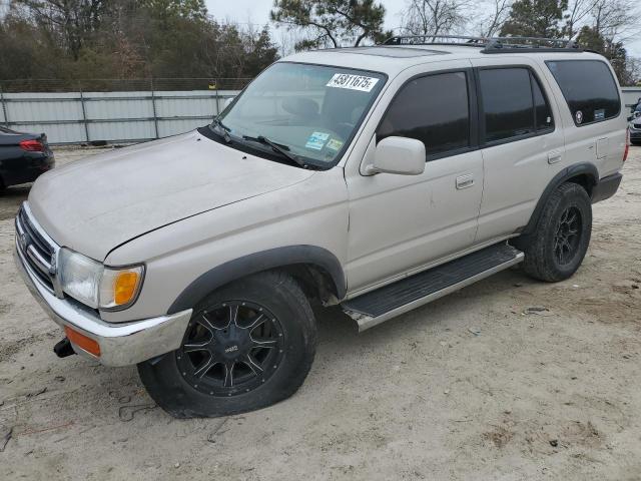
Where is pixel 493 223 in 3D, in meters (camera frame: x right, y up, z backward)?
(1.29, 0.12, -4.32)

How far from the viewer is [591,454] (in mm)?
2947

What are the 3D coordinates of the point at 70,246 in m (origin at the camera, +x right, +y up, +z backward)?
(-1.18, -0.03, -2.74)

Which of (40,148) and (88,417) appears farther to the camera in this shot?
(40,148)

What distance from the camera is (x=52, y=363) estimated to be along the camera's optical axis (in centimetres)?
378

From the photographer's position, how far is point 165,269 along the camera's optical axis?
268 centimetres

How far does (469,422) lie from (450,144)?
1.78 meters

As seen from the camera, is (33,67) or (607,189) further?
(33,67)

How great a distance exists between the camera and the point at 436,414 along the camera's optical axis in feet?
10.7

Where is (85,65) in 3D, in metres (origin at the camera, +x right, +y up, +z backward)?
(-11.93, 8.87, -29.42)

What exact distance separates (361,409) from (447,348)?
0.98 metres

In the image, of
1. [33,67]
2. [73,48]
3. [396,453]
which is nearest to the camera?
[396,453]

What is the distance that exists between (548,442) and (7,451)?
2.77 m

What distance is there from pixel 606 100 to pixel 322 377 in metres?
3.58

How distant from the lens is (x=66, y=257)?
9.00ft

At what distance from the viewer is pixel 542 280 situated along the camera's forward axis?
5.06 metres

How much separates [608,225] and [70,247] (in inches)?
256

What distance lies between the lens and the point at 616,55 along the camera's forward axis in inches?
1603

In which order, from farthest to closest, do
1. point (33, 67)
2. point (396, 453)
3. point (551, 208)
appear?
1. point (33, 67)
2. point (551, 208)
3. point (396, 453)

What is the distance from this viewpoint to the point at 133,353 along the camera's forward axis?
267 centimetres

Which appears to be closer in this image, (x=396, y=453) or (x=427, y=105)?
(x=396, y=453)

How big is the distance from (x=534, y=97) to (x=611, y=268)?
83.0 inches

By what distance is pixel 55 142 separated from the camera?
688 inches
